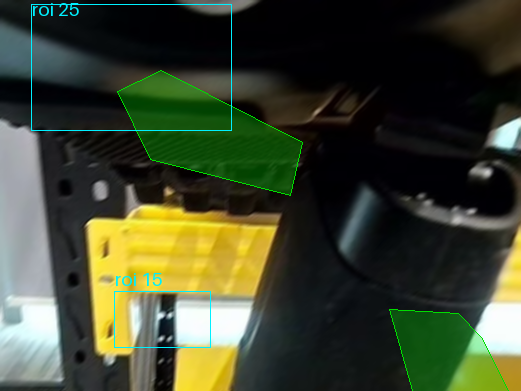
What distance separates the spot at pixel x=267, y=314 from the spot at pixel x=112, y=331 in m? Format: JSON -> {"value_m": 0.268}
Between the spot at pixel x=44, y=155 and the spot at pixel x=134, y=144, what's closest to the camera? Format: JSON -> {"value": "spot at pixel x=134, y=144"}
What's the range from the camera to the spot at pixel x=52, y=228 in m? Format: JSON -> {"value_m": 0.282}
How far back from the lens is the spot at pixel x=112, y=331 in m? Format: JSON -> {"value_m": 0.291}
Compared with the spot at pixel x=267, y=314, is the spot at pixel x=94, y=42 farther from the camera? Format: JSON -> {"value": false}
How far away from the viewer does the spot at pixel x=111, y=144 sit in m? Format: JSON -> {"value_m": 0.073}
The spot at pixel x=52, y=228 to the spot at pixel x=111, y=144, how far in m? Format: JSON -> {"value_m": 0.251}
